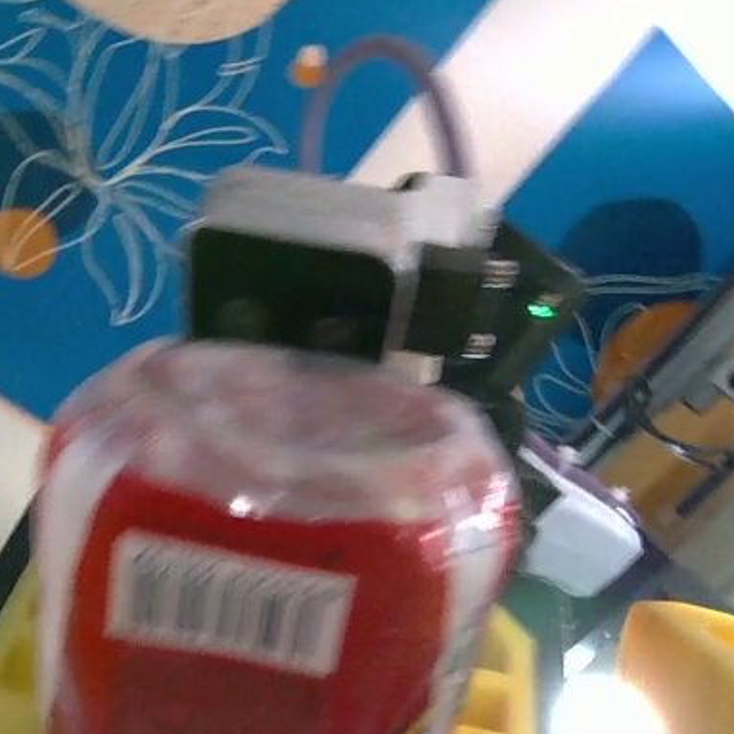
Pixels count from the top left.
The red-labelled bottle — how much sideways and how much up or down to line up? Report lengths in cm.
0.2 cm to the left, then 1.9 cm up
Estimate depth: the red-labelled bottle. Report lengths in cm.
8.3 cm
